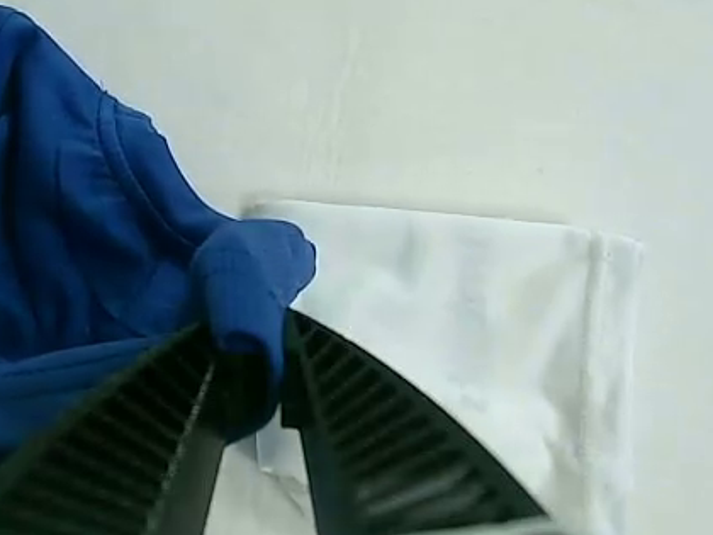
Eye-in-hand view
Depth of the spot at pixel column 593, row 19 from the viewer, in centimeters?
39.5 cm
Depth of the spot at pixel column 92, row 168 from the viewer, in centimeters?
27.8 cm
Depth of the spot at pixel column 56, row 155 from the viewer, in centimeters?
27.4 cm
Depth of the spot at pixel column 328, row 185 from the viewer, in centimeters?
33.0 cm
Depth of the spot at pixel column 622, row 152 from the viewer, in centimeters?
38.3 cm
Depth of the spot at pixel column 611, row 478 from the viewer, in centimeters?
31.9 cm
